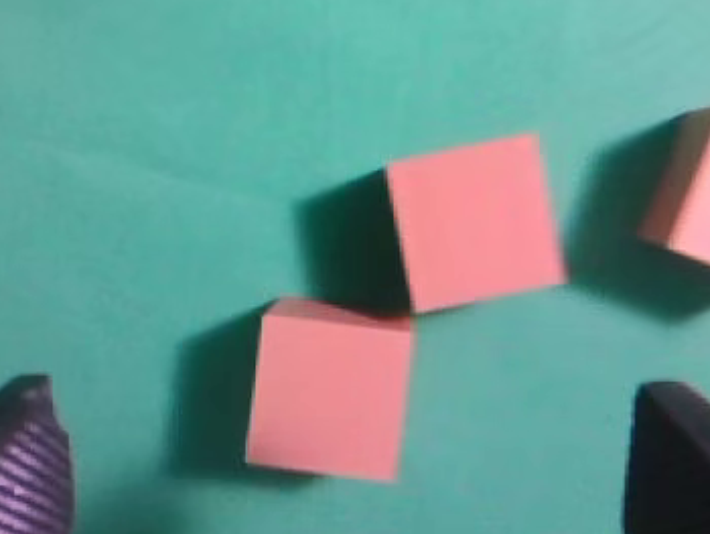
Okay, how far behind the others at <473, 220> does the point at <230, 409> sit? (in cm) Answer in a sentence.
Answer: How much farther the point at <230, 409> is than the others at <473, 220> from the camera: 3.8 centimetres.
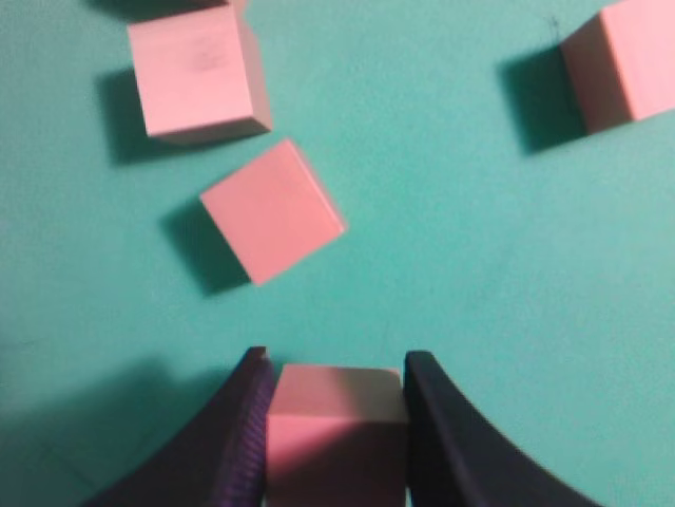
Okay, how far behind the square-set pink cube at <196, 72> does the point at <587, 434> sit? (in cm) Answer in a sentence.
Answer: How much farther the point at <587, 434> is than the square-set pink cube at <196, 72> from the camera: 3.0 centimetres.
